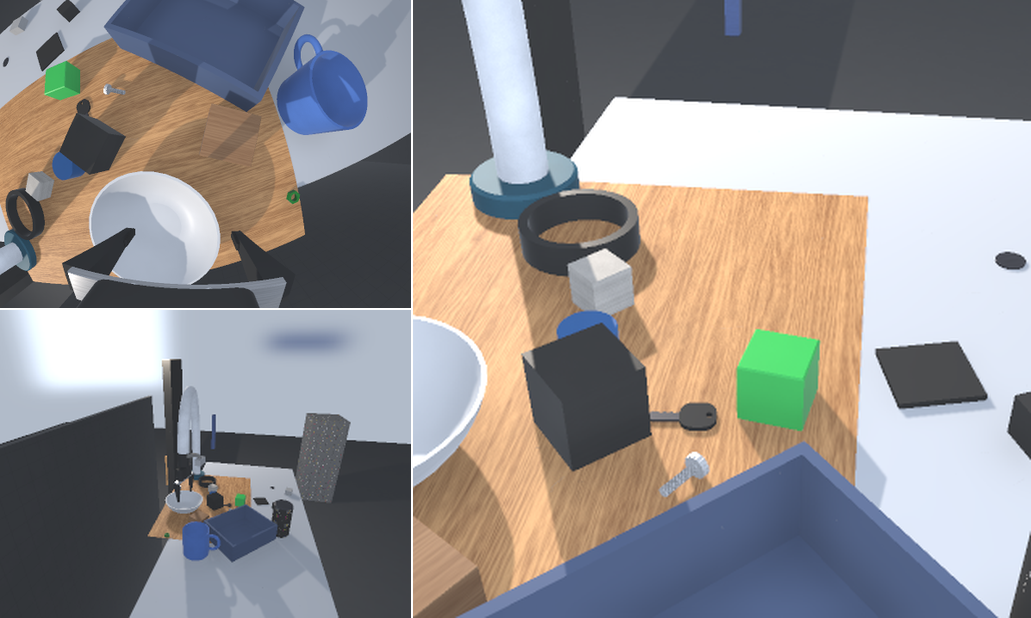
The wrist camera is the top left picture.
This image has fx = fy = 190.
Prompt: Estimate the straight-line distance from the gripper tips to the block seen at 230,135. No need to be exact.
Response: about 10 cm

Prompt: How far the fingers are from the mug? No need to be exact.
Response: about 26 cm

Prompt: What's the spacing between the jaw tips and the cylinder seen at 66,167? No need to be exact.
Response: about 17 cm

